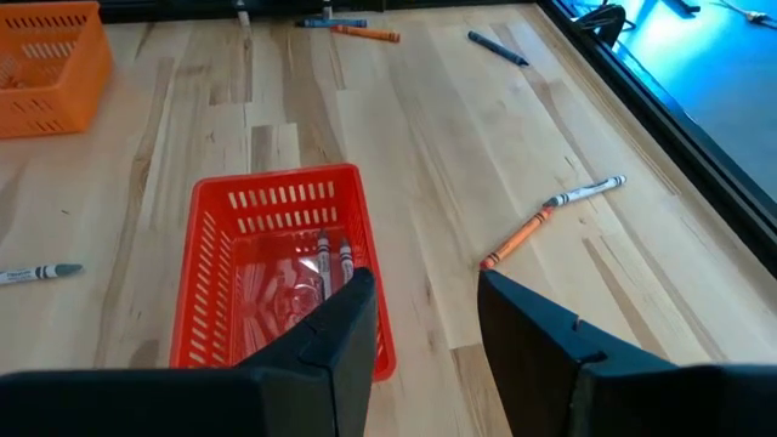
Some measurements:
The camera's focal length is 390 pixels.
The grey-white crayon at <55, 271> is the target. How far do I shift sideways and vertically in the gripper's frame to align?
You'd move 25.8 centimeters left and 7.8 centimeters down.
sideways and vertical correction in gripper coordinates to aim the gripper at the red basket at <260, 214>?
It's 11.3 centimeters left and 4.4 centimeters down in the gripper's frame.
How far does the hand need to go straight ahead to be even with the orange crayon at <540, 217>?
Looks like 21.4 centimeters.
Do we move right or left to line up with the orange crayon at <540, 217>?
Right, as far as I can tell.
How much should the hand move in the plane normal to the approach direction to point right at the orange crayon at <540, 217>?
You'd move 11.0 centimeters right and 5.9 centimeters down.
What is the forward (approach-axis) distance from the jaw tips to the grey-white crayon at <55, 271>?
About 15.3 centimeters, forward only.
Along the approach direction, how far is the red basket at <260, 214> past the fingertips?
About 18.0 centimeters, forward only.
